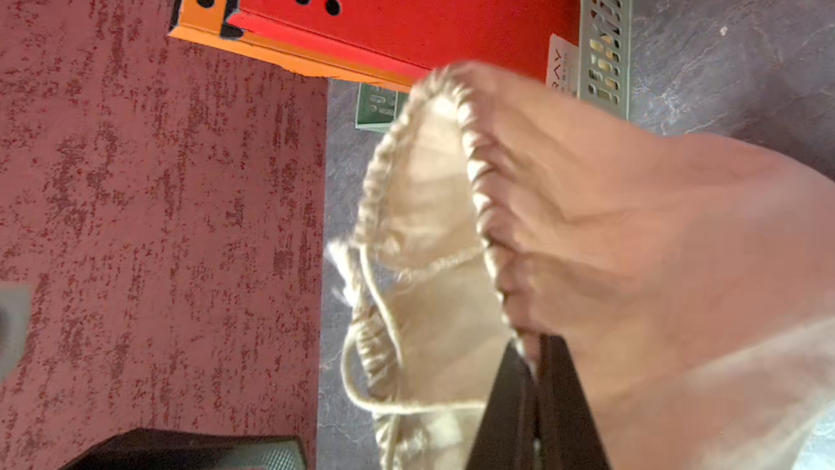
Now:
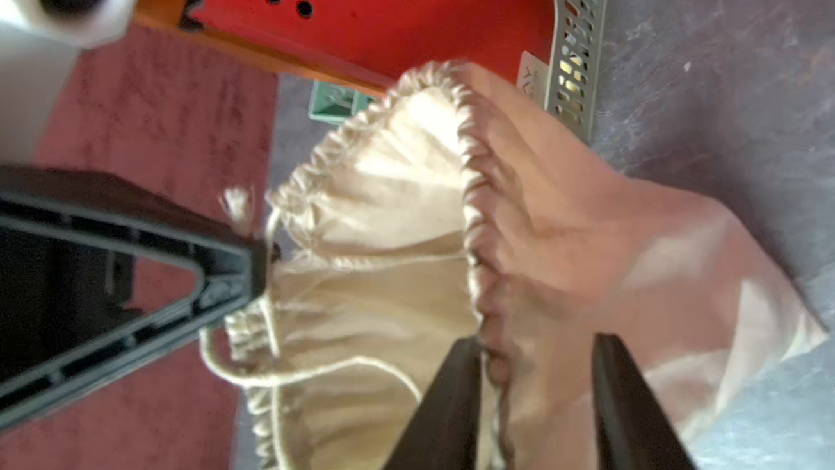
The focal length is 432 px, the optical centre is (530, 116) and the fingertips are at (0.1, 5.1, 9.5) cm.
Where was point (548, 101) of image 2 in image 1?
[580, 83]
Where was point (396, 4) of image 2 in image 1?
out of view
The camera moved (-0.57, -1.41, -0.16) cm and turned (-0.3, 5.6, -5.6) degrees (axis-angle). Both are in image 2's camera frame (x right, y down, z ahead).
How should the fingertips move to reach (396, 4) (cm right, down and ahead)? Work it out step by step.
Same point in image 1: out of view, so can't triangulate
Depth by eye ≈ 24.4 cm
Right of the camera ≈ -7.6 cm
Down from the camera ≈ -5.9 cm
Offset = (right, down, depth) - fingertips = (-7.6, -5.9, 24.4) - (0.1, 5.1, 9.5) = (-7.7, -11.0, 14.9) cm
Is that point where the fingertips would close? no
